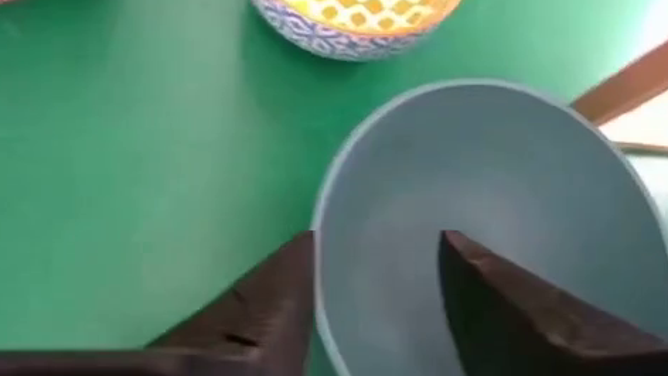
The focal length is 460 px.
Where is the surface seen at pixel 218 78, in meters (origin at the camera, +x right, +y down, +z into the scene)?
(-0.059, -0.057, 0.237)

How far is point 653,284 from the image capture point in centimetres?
18.4

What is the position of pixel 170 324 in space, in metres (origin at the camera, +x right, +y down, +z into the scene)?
(-0.071, 0.059, 0.201)

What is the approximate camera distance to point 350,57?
0.224m

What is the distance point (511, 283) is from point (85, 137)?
0.673ft

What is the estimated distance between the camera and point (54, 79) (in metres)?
0.221

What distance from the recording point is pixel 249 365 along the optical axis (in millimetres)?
53

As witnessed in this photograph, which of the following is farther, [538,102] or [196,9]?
[196,9]

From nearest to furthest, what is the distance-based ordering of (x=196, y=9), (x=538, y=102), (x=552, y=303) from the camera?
(x=552, y=303) < (x=538, y=102) < (x=196, y=9)

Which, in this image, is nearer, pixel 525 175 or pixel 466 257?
pixel 466 257

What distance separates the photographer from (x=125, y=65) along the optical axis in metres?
0.229

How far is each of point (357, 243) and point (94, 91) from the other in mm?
146

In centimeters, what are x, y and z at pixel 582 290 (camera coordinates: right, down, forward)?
(11.2, 4.6, 20.4)

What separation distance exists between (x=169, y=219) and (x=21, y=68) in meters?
0.103

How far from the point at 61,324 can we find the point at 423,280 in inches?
6.29

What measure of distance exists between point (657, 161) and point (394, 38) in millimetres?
192

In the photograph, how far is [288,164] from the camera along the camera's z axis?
231mm

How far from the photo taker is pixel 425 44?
10.52 inches

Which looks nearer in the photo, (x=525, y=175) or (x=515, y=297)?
(x=515, y=297)

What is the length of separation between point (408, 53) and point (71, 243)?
198 mm

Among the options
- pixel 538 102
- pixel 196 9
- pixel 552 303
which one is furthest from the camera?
pixel 196 9

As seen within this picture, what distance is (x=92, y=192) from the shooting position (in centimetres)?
21.0

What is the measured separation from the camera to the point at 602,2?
30.8cm
